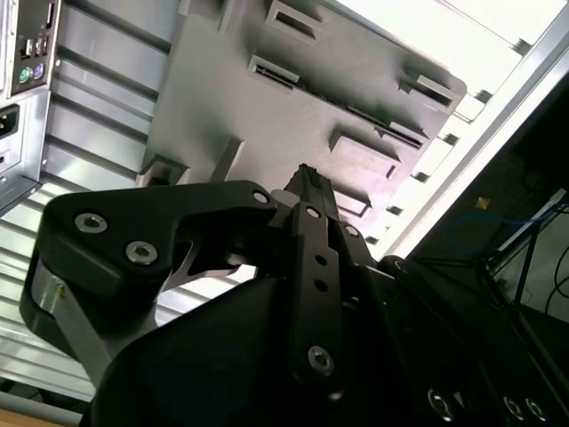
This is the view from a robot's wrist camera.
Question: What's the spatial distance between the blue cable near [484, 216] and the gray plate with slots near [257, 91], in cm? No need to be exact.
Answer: Approx. 122 cm.

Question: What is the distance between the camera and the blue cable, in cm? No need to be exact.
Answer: Approx. 124 cm.

